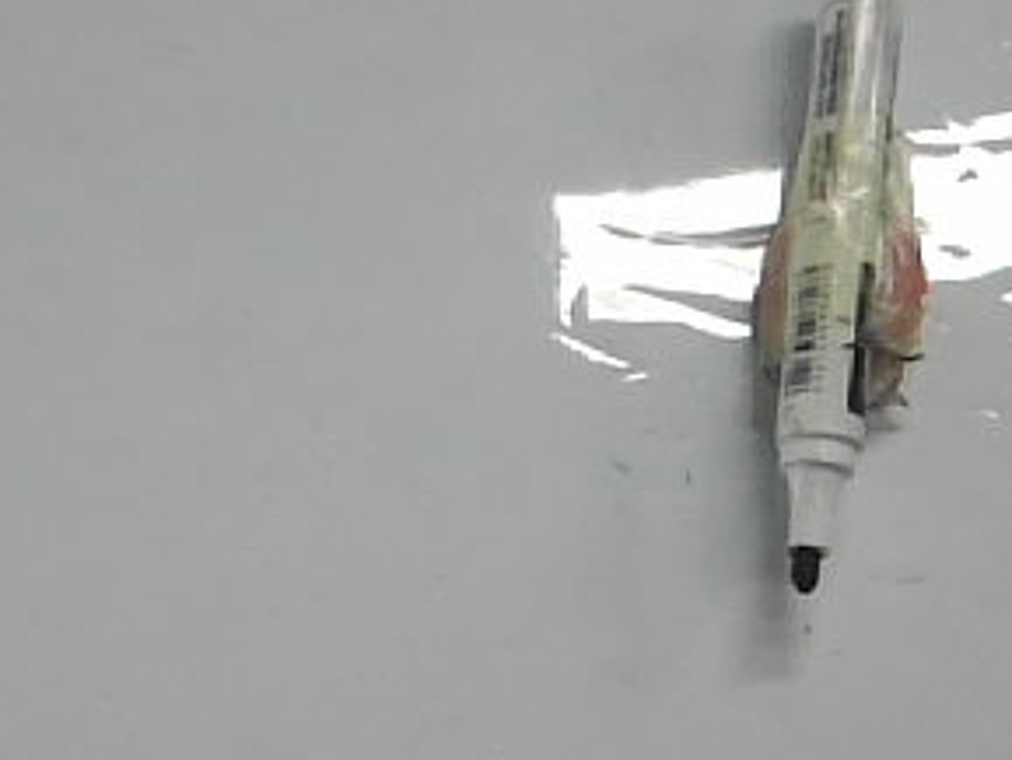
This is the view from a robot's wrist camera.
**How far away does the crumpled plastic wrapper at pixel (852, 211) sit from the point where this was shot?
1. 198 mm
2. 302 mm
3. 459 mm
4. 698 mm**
2. 302 mm

